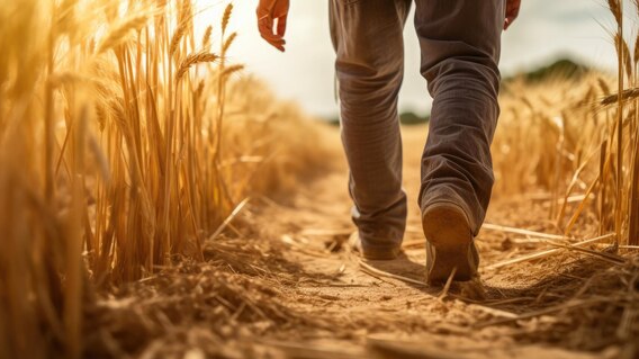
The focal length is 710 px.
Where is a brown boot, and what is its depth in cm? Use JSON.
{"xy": [449, 243], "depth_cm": 151.7}
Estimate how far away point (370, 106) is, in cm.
195.2
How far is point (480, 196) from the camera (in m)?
1.545
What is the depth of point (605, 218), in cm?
194.5
